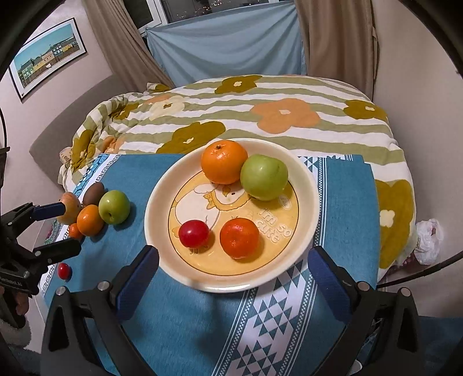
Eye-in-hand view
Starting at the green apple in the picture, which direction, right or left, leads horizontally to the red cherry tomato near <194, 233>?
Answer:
left
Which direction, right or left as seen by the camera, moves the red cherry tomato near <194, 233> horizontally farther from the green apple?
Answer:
left
